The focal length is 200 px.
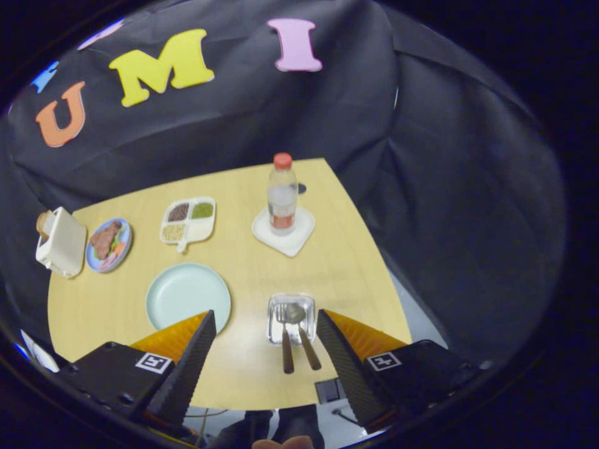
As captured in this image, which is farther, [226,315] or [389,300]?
[389,300]

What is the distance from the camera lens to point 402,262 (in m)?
0.916

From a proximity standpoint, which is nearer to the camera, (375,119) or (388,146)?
(375,119)

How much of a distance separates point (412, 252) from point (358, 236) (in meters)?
0.533

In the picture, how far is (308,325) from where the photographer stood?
13.22 inches

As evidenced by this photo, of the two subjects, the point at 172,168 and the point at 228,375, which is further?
the point at 172,168

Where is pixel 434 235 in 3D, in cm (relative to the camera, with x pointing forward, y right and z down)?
(70.7, 57.8, 4.8)

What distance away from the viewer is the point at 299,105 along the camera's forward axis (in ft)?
2.009

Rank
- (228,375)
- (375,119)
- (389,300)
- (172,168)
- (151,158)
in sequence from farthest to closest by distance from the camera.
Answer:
1. (375,119)
2. (172,168)
3. (151,158)
4. (389,300)
5. (228,375)

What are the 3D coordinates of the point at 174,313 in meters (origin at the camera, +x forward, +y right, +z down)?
(0.320, -0.255, 0.218)

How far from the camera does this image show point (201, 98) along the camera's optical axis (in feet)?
1.542

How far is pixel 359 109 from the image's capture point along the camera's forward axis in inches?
26.41

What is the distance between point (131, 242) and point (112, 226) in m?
0.095

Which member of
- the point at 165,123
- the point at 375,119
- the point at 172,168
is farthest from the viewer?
the point at 375,119

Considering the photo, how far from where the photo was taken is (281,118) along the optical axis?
63.8 cm

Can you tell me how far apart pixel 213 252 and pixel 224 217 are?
0.413 feet

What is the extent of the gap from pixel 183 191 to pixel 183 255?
0.298 m

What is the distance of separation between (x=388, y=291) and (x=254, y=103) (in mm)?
749

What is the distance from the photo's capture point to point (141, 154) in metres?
0.528

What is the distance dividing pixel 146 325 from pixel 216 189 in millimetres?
501

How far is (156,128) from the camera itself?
0.483 meters

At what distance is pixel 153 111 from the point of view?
42.5 cm

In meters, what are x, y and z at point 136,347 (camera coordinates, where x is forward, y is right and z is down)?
(0.057, -0.081, 0.074)
